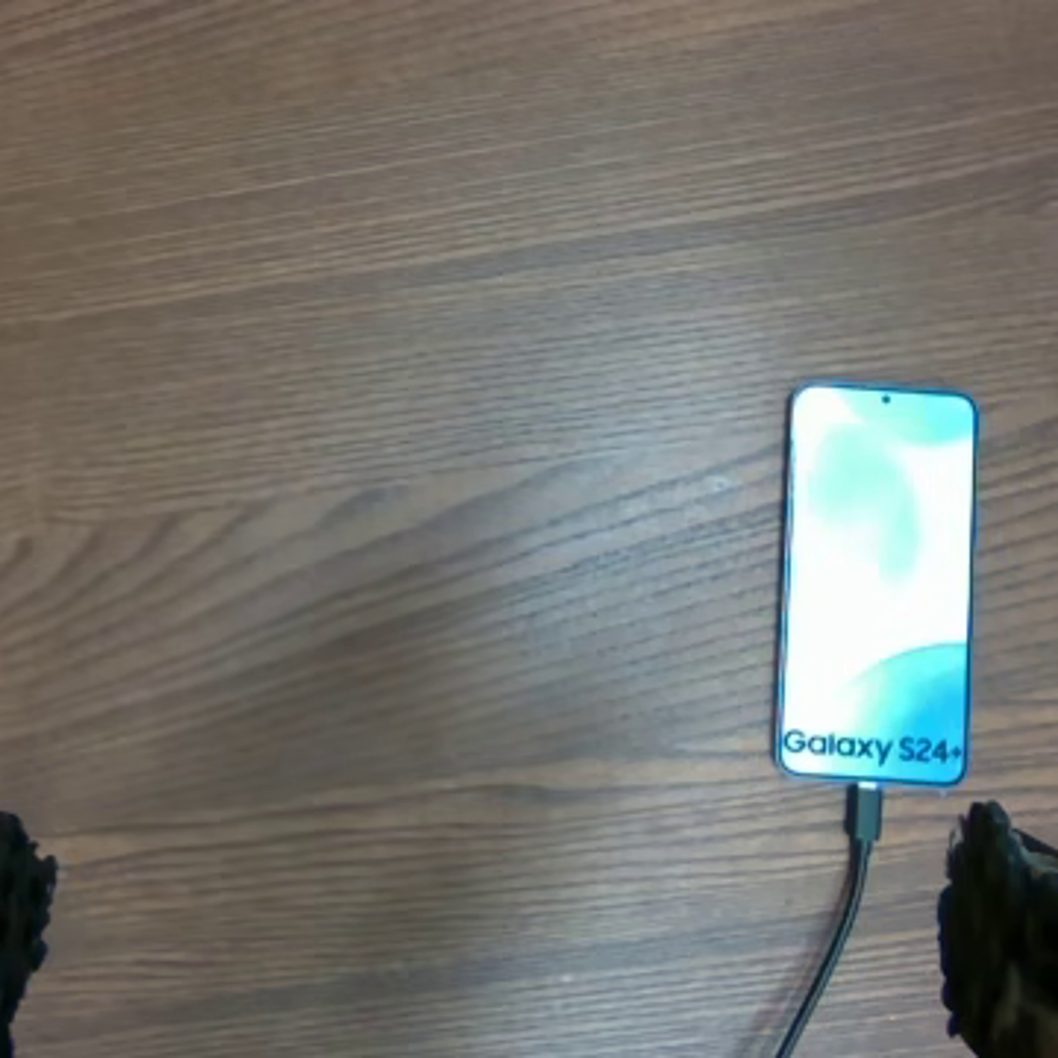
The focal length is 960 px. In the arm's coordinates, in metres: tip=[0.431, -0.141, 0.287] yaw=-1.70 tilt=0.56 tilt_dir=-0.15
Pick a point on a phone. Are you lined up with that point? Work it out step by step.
Phone: at (886, 439)
Spot straight below the gripper: (491, 692)
Offset right in the image: about 0.158 m
Offset up in the image: about 0.103 m
Image right, in the arm's axes = (cos(yaw), sin(yaw)) = (cos(-1.70), sin(-1.70)) = (-0.129, -0.992)
Image up, in the arm's axes = (-sin(yaw), cos(yaw)) = (0.992, -0.129)
Move = offset right * image right + offset up * image up = 0.158 * (-0.129, -0.992) + 0.103 * (0.992, -0.129) = (0.082, -0.170) m
Target = tip + move = (0.431, -0.141) + (0.082, -0.170) = (0.513, -0.311) m
Distance to move = sqrt(0.082^2 + (-0.170)^2) = 0.189 m
Lined up (within 0.02 m)? 0.189 >= 0.02, so no
